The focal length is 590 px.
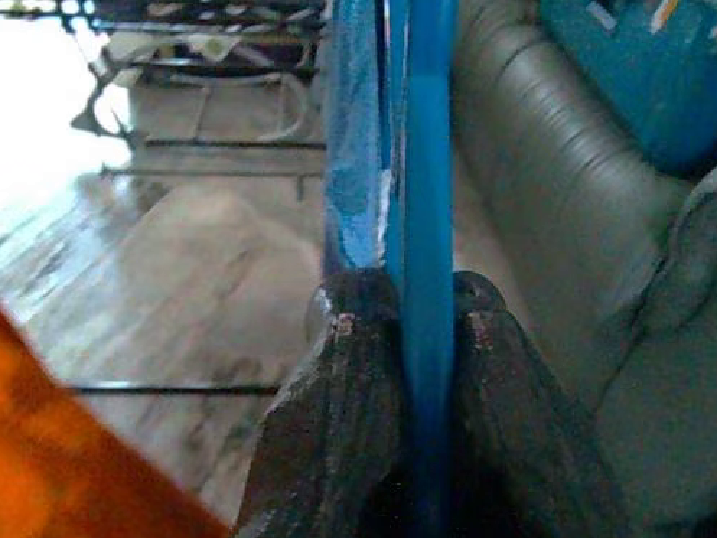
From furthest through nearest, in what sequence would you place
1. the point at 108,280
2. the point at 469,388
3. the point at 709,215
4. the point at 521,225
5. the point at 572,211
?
the point at 108,280 → the point at 521,225 → the point at 572,211 → the point at 709,215 → the point at 469,388

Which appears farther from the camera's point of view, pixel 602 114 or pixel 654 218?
pixel 602 114

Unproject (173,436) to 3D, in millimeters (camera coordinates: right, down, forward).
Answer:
(-277, 251, 884)

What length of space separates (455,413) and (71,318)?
1.147 meters

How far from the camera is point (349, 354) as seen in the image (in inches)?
2.68

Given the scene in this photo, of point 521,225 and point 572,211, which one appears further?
point 521,225

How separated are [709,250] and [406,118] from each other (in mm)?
596

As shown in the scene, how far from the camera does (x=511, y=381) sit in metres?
0.064

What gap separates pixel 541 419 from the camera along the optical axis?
6.1cm

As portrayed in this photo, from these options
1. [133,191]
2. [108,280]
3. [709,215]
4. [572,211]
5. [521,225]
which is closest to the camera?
[709,215]

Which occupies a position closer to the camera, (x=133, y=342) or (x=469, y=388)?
(x=469, y=388)

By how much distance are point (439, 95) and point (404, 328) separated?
0.031 meters

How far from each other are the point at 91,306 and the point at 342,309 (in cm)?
114.3

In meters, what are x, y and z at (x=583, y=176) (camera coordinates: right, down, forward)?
(0.295, -0.121, 0.767)

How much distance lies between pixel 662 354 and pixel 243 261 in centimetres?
80.6

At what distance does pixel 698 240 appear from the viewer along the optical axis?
0.577 m

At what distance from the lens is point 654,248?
631 mm

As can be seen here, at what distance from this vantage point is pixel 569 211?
2.596 feet

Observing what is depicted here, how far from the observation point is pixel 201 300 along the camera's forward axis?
1.121 meters

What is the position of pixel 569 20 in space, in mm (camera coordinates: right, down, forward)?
(325, -383, 900)

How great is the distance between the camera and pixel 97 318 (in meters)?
1.079

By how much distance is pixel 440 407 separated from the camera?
0.224 feet
